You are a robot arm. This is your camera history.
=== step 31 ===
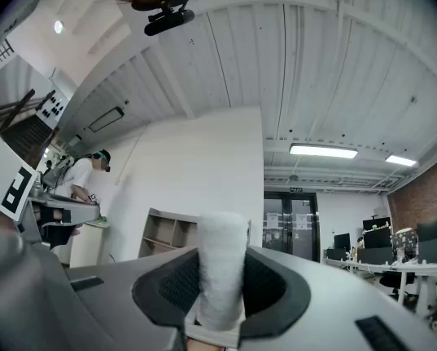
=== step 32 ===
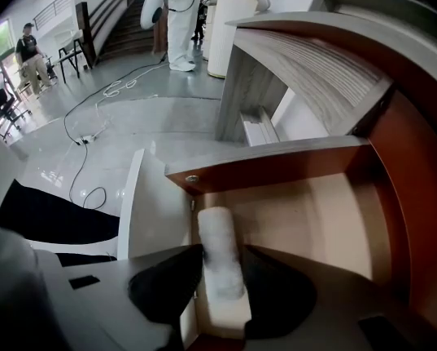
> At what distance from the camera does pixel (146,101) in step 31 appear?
About 1.74 m from the camera.
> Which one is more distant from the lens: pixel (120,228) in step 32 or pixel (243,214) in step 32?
My answer is pixel (243,214) in step 32.
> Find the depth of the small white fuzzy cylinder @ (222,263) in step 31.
0.08 m or so.
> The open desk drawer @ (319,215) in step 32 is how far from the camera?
Its depth is about 0.10 m.
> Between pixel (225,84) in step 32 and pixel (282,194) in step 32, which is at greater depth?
The more distant is pixel (225,84) in step 32.
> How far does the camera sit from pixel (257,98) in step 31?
That's 1.53 m.
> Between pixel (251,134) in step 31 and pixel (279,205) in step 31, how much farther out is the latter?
It's 2.25 m farther away.
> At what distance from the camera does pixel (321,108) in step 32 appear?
It's about 0.09 m away.
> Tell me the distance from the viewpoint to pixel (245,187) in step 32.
Depth: 0.14 m.
